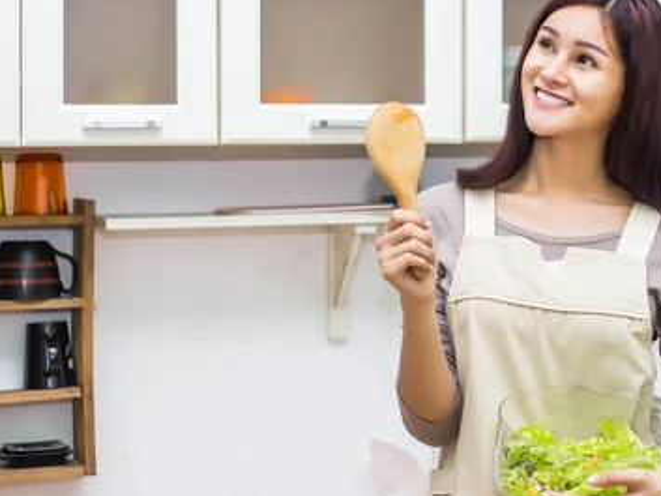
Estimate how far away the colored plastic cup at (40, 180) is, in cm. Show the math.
Opposite edges: (40, 153), (40, 215)
True span ≈ 10.0 cm
Span in the image = 215 - 153 = 62 px
Focal length ≈ 1420 px
Distance from the camera = focal length × true span / span in the image = 1420 × 10.0 / 62 = 229.0 cm
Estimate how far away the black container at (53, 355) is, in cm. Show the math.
Opposite edges: (51, 320), (50, 388)
True span ≈ 11.1 cm
Span in the image = √((51 - 50)² + (388 - 320)²) = 68 px
Distance from the camera = focal length × true span / span in the image = 1420 × 11.1 / 68 = 231.8 cm
